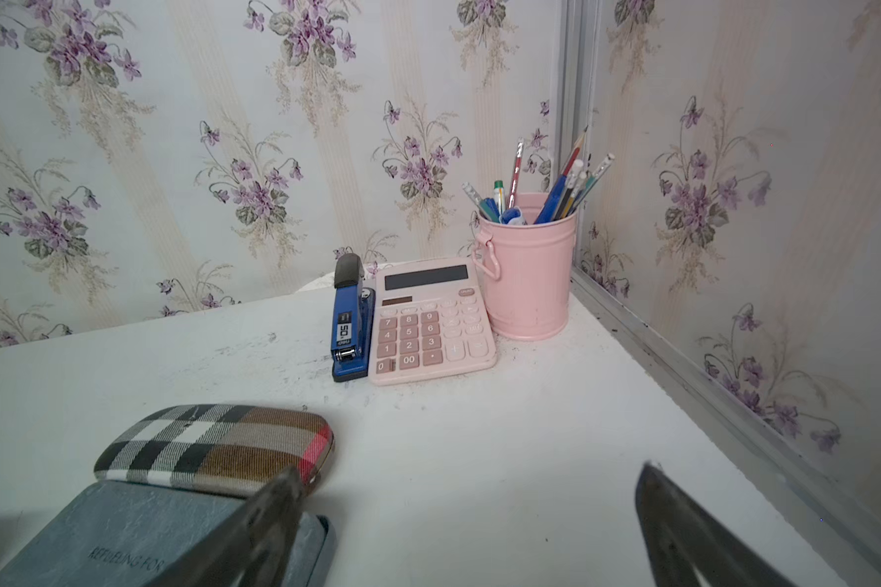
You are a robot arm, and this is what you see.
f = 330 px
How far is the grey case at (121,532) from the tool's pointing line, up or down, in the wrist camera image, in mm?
101 millimetres down

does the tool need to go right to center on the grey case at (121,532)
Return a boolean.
false

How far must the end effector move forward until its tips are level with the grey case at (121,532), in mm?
44 millimetres

